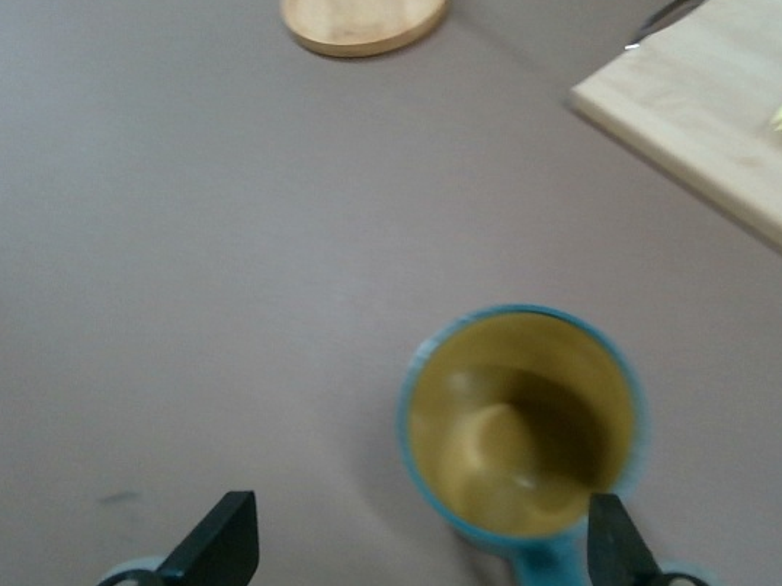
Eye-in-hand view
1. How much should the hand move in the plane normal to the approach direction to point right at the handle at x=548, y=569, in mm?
It's 44 mm to the right and 37 mm down in the gripper's frame.
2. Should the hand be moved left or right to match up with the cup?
Right, no doubt.
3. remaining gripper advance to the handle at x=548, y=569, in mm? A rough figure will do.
Something like 41 mm.
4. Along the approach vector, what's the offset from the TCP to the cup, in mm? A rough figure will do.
I'd say 117 mm.
